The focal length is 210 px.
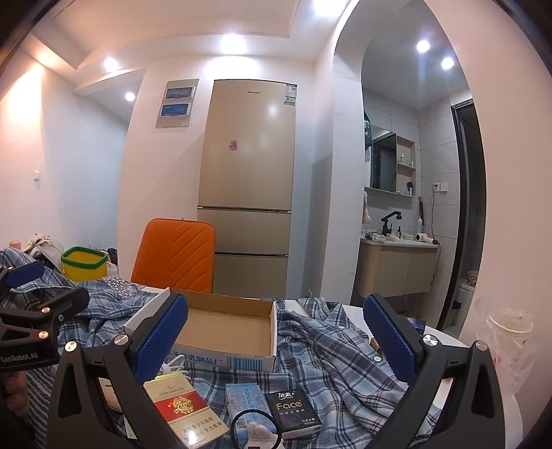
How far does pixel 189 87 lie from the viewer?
4.748ft

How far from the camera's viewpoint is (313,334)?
32.3 centimetres

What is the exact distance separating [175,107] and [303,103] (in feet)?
3.685

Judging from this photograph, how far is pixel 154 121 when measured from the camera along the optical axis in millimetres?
1452

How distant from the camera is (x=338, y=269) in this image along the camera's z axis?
131.3cm

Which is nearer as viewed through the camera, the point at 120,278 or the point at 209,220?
the point at 120,278

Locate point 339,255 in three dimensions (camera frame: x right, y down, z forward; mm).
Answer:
(408, 142, 1303)

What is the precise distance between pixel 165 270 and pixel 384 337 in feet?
2.600

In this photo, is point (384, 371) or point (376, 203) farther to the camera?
point (376, 203)

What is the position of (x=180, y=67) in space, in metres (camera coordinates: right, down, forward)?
(-0.905, -1.577, 1.407)

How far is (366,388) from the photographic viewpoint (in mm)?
202

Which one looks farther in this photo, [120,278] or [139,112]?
[139,112]

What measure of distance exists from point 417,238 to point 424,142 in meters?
1.050

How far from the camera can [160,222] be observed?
75.2cm

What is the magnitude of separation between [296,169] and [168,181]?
105.5 centimetres

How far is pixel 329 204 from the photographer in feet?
4.172

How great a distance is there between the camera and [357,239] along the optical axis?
51.51 inches

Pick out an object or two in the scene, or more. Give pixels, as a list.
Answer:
- red pack (186,411)
